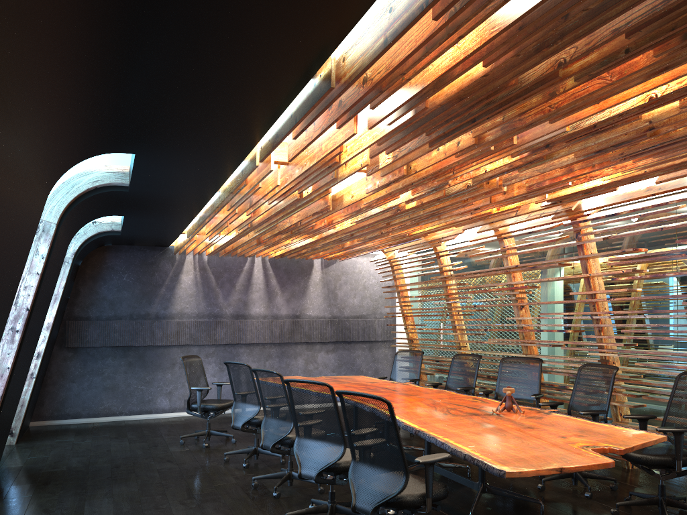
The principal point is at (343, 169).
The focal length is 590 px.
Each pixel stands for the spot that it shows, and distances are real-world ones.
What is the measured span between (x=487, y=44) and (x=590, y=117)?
149cm

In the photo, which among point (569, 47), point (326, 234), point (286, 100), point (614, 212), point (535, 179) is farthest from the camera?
point (326, 234)

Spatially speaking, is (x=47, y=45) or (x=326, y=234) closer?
(x=47, y=45)

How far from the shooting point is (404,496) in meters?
3.57

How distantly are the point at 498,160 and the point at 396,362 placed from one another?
5365 millimetres

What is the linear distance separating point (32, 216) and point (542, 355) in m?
5.93

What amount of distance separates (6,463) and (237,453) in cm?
278

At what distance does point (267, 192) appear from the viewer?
5926 mm

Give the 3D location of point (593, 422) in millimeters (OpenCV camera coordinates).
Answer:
(2060, 2090, 4849)

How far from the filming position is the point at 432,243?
9045mm

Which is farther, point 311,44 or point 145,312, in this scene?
point 145,312

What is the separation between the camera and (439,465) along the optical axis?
19.5 feet

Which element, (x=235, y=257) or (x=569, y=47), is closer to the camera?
(x=569, y=47)

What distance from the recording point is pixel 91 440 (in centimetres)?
834

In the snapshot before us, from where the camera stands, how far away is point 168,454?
7312 millimetres

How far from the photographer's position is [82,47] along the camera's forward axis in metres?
3.05

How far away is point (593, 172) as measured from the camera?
522 centimetres

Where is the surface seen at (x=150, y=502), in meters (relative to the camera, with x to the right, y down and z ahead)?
(-1.74, 3.01, 5.31)

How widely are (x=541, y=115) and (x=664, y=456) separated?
9.91 ft

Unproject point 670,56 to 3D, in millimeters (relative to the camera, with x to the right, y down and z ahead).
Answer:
(1663, -573, 2992)

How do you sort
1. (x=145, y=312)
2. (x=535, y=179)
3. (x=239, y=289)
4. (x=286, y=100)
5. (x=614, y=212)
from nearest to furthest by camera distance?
(x=286, y=100) → (x=535, y=179) → (x=614, y=212) → (x=145, y=312) → (x=239, y=289)

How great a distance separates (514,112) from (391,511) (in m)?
2.73

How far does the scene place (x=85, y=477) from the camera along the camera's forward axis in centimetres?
624
